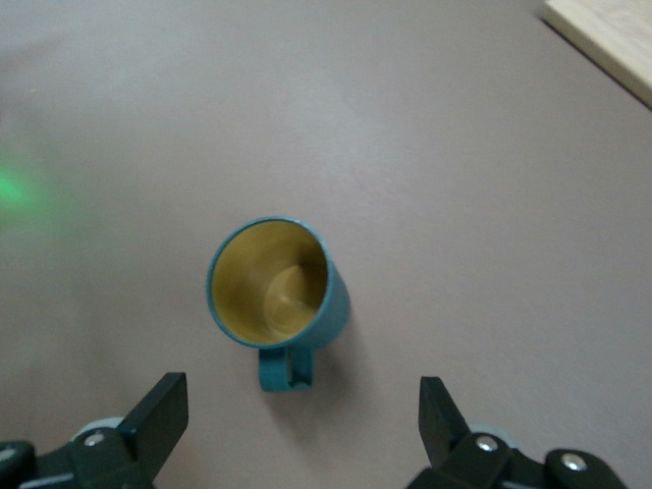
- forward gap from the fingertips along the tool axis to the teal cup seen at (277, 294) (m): 0.17
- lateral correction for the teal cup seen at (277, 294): left
